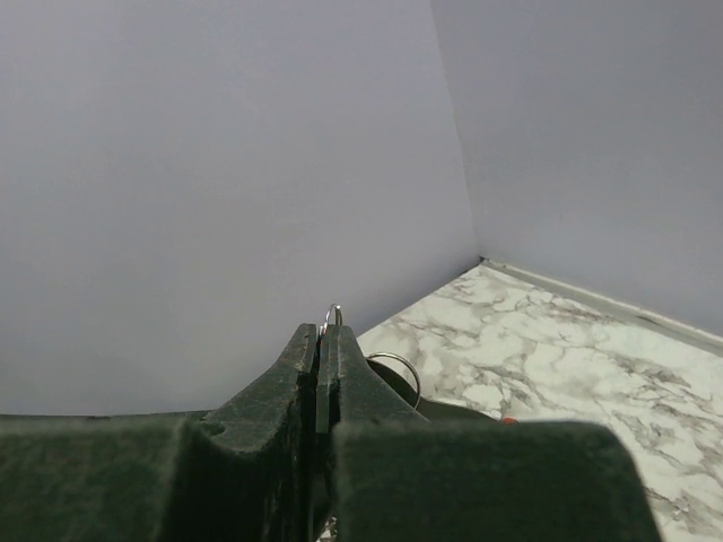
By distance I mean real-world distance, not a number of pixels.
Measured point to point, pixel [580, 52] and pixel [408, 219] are 15.3 inches apart.
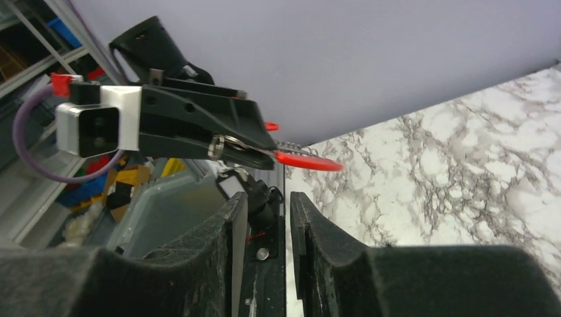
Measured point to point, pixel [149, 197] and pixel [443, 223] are 35.4 inches apart.
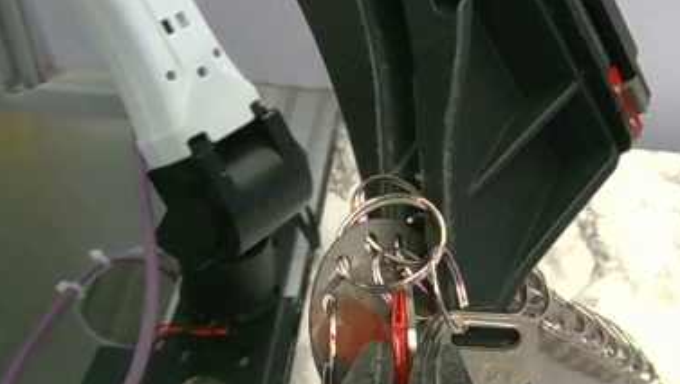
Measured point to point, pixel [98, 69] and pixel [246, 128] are 14.7 inches apart.
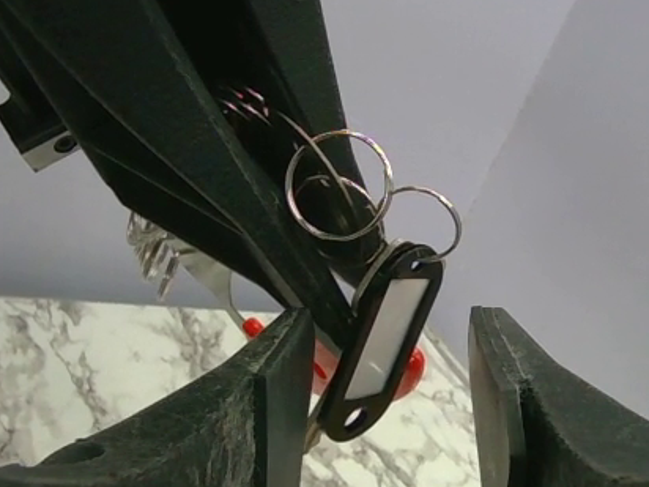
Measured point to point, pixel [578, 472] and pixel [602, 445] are 0.5 inches apart.
